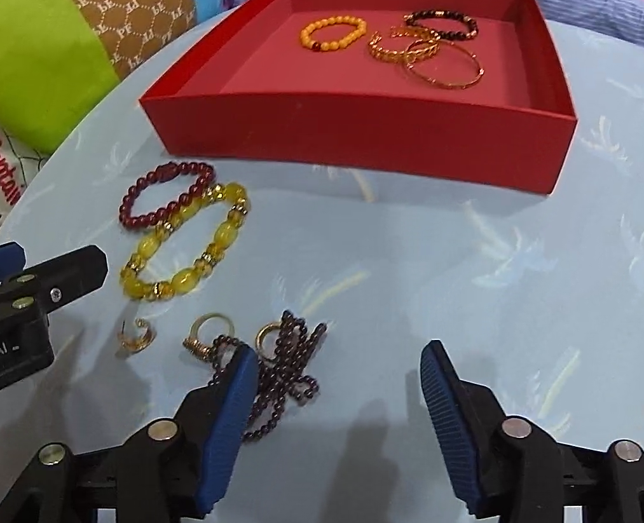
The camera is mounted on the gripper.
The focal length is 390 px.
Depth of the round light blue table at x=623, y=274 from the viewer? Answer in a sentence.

From where the picture was taken, the round light blue table at x=623, y=274 is about 0.146m away.

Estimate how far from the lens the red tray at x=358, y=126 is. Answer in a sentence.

Relative to the camera, the red tray at x=358, y=126 sits at a depth of 0.181m.

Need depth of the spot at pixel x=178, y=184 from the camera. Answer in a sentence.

From the lens, the spot at pixel x=178, y=184 is about 0.230m away.

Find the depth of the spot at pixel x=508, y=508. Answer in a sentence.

Measured from the camera, the spot at pixel x=508, y=508 is 0.054m away.

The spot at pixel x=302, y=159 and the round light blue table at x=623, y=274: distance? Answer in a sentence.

In the real scene, the spot at pixel x=302, y=159 and the round light blue table at x=623, y=274 are separated by 0.178m, point to point.

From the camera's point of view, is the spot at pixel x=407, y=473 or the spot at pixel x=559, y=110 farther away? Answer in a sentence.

From the camera's viewpoint, the farther of the spot at pixel x=559, y=110 and the spot at pixel x=407, y=473 is the spot at pixel x=559, y=110.

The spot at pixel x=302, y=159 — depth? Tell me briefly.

The camera depth at the spot at pixel x=302, y=159 is 0.213m.

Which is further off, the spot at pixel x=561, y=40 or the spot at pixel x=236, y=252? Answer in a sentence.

Of the spot at pixel x=561, y=40 and the spot at pixel x=236, y=252, the more remote from the camera is the spot at pixel x=561, y=40.

